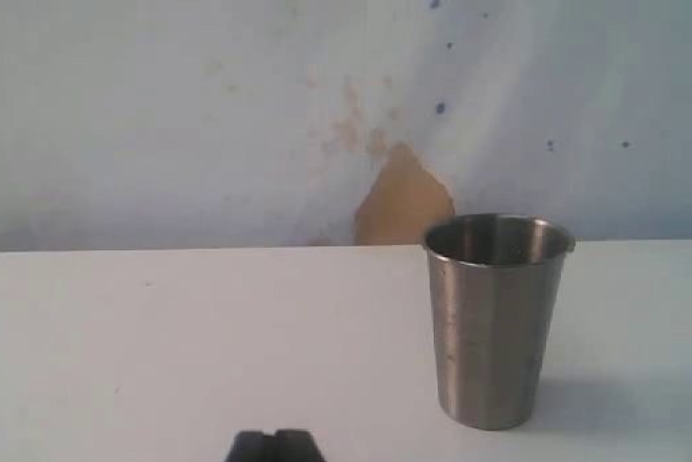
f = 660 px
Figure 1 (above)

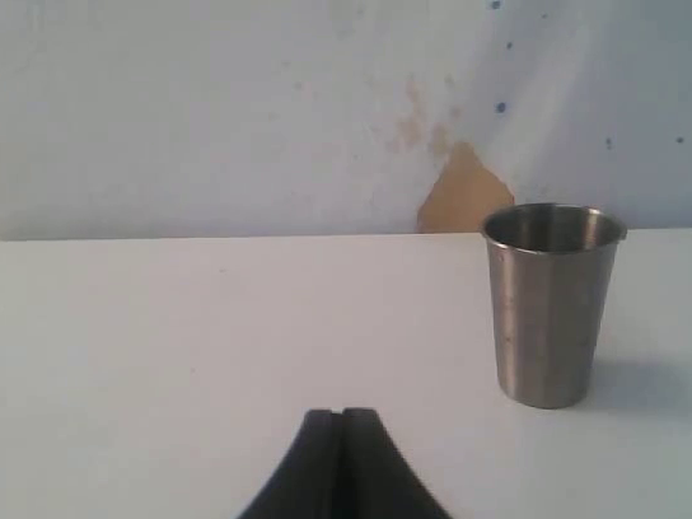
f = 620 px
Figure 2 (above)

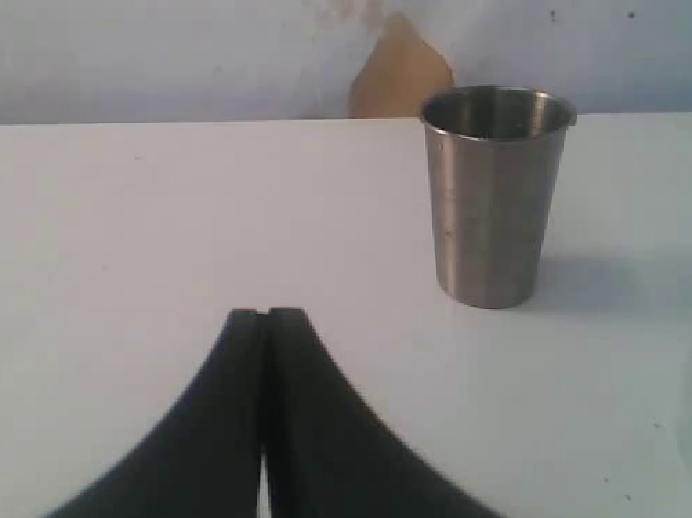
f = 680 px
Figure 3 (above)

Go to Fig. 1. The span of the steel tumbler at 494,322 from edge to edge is 7.2 cm.
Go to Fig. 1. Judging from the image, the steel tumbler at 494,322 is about 13.8 cm long.
